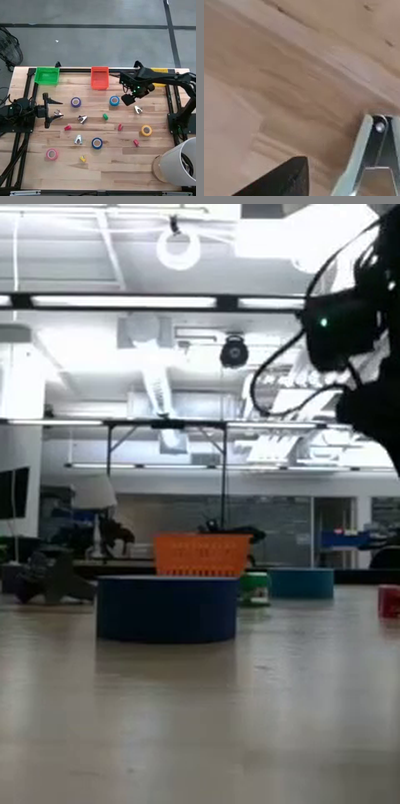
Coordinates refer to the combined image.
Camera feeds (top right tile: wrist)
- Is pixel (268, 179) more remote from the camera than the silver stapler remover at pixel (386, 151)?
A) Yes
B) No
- B) No
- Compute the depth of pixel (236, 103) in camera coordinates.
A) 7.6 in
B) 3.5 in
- A) 7.6 in
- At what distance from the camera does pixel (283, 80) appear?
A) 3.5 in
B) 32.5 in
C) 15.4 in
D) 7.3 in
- D) 7.3 in
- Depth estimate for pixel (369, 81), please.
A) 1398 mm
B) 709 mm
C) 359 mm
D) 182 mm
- D) 182 mm
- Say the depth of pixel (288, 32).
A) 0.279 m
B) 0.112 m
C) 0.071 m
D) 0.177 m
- D) 0.177 m
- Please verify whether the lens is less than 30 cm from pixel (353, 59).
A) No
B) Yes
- B) Yes
